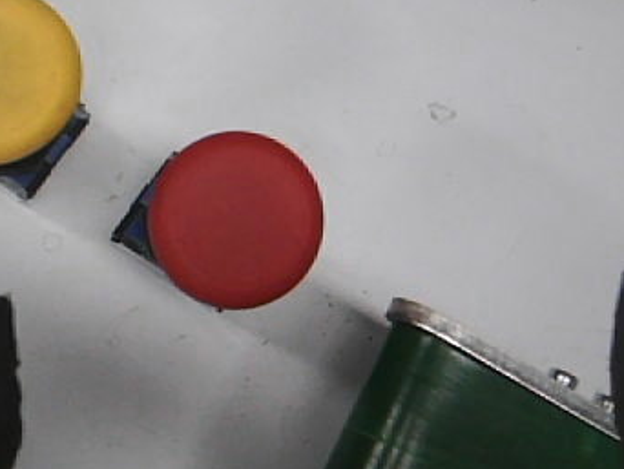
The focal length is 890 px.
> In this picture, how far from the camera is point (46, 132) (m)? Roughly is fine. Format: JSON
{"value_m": 0.19}
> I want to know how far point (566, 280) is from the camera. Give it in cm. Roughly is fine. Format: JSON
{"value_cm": 30}
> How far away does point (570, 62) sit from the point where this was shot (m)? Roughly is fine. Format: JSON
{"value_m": 0.31}
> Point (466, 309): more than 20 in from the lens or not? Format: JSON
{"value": false}
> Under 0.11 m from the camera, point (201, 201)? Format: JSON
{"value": false}
